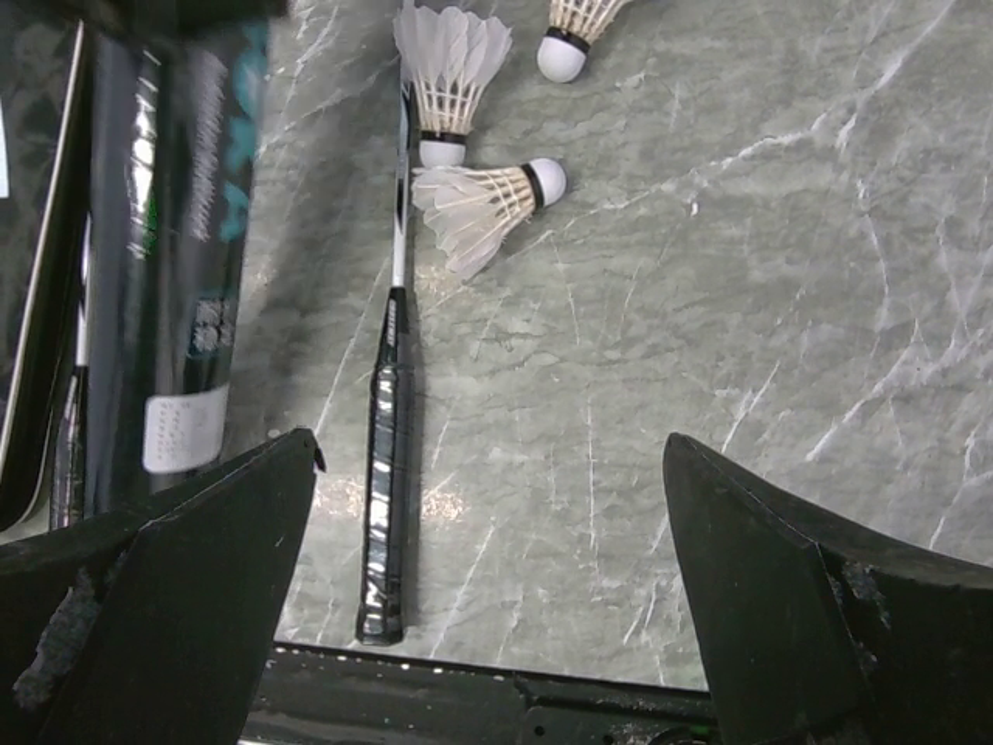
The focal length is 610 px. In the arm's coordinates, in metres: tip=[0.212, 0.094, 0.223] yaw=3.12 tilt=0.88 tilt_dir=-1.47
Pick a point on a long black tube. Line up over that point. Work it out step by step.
Long black tube: at (177, 107)
Spot straight below the gripper: (561, 399)
Gap right in the image ≈ -0.141 m
Gap up in the image ≈ 0.123 m
Image right, in the arm's axes = (cos(yaw), sin(yaw)) = (cos(3.12), sin(3.12)) = (-1.000, 0.022)
Image up, in the arm's axes = (-sin(yaw), cos(yaw)) = (-0.022, -1.000)
Move = gap right * image right + gap up * image up = -0.141 * (-1.000, 0.022) + 0.123 * (-0.022, -1.000) = (0.138, -0.126) m
Target = tip + move = (0.212, 0.094) + (0.138, -0.126) = (0.350, -0.032) m
Distance to move = sqrt(0.138^2 + (-0.126)^2) = 0.187 m
Lined up already (within 0.02 m)? 0.187 >= 0.02, so no
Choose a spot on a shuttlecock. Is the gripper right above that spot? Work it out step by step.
Shuttlecock: at (453, 50)
Spot straight below the gripper: (561, 399)
Gap right in the image ≈ -0.051 m
Gap up in the image ≈ 0.186 m
Image right, in the arm's axes = (cos(yaw), sin(yaw)) = (cos(3.12), sin(3.12)) = (-1.000, 0.022)
Image up, in the arm's axes = (-sin(yaw), cos(yaw)) = (-0.022, -1.000)
Move = gap right * image right + gap up * image up = -0.051 * (-1.000, 0.022) + 0.186 * (-0.022, -1.000) = (0.047, -0.187) m
Target = tip + move = (0.212, 0.094) + (0.047, -0.187) = (0.259, -0.093) m
Distance to move = sqrt(0.047^2 + (-0.187)^2) = 0.193 m
Lined up (within 0.02 m)? 0.193 >= 0.02, so no
